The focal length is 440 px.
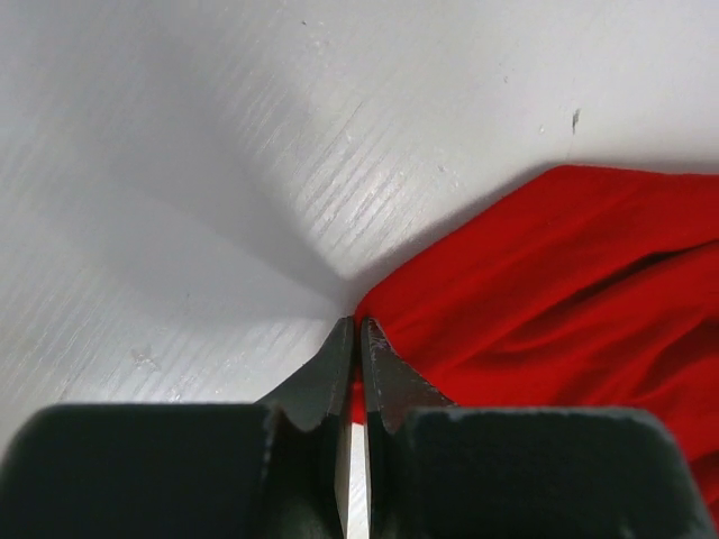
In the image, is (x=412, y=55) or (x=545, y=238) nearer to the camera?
(x=412, y=55)

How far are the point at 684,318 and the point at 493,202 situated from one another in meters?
0.117

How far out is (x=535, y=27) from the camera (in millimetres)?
132

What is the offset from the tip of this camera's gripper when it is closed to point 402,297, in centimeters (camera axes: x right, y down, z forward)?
(1.6, -1.0, 0.8)

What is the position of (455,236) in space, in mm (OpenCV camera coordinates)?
(33, -14, 156)

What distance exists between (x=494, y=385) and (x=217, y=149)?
0.448ft

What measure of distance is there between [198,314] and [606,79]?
0.156 metres

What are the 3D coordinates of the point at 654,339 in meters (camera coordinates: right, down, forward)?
(0.131, 0.028, 0.195)

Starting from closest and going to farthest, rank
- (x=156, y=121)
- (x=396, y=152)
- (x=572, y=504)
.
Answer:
(x=572, y=504), (x=156, y=121), (x=396, y=152)

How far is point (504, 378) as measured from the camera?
0.179m

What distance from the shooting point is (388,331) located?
15.9cm

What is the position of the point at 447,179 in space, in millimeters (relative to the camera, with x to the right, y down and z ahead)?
(28, -32, 146)

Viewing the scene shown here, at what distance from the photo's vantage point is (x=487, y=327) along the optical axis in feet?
0.552

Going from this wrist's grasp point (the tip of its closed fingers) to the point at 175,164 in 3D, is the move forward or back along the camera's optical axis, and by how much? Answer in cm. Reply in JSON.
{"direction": "back", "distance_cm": 2.9}

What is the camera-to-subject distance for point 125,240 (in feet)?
0.411

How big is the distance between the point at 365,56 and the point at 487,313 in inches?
3.94

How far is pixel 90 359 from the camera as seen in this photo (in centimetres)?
13.8

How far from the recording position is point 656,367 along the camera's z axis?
20.6 centimetres

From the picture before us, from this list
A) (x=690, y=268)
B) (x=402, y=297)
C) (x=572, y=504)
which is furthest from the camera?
(x=690, y=268)

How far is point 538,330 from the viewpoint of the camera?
0.577 ft

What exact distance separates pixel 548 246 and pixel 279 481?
0.154 metres

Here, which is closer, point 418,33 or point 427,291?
point 418,33

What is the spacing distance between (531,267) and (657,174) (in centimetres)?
5.9

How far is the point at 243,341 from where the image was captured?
15.0cm

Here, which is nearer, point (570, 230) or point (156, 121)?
point (156, 121)

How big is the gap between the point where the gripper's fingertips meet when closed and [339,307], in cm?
1.1

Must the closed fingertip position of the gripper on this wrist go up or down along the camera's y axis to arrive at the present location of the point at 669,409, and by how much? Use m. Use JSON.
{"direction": "down", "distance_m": 0.049}
